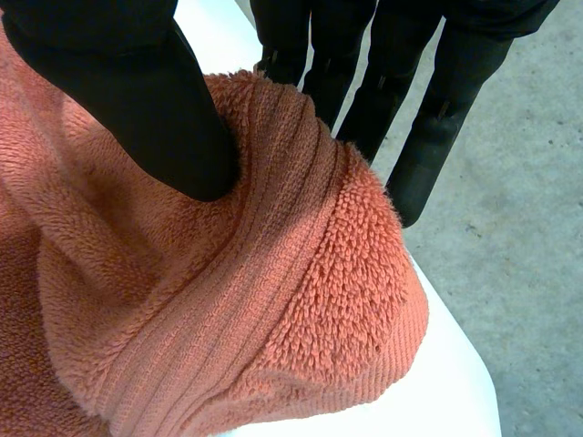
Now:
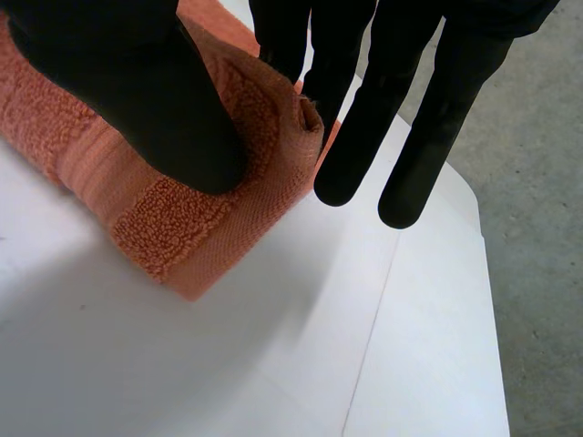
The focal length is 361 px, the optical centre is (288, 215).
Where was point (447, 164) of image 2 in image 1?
[469, 343]
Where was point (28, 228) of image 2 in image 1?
out of view
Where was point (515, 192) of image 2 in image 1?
[532, 388]
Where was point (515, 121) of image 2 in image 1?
[542, 323]
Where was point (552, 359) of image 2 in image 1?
out of view
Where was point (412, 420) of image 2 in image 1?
out of view
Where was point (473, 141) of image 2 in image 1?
[498, 329]
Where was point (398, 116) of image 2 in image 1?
[431, 289]
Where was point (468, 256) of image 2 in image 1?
out of view
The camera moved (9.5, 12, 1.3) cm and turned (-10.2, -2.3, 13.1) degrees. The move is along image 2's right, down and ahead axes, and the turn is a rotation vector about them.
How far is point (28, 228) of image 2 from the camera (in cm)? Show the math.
Match in image 1: out of view, so can't triangulate
Estimated depth ≈ 14.0 cm
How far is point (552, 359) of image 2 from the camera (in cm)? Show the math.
Match in image 1: out of view, so can't triangulate
Estimated depth ≈ 73.1 cm
